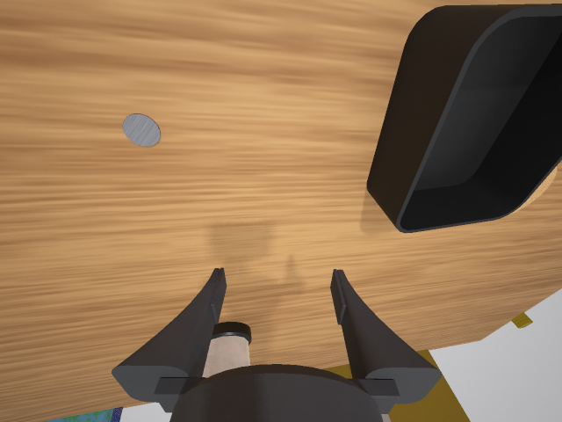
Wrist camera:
**Question:** Work out how far the coin at pixel (141, 129) is from the bin at pixel (482, 121). Answer in a sentence.
**Answer:** In the real scene, the coin at pixel (141, 129) and the bin at pixel (482, 121) are separated by 296 millimeters, point to point.

**Question:** Let me know the depth of the coin at pixel (141, 129). Tell me briefly.
**Answer:** The coin at pixel (141, 129) sits 174 millimeters from the camera.

**Question:** What is the depth value of the point at (304, 63)? Answer in a sentence.
**Answer:** The distance between the lens and the point at (304, 63) is 167 millimeters.

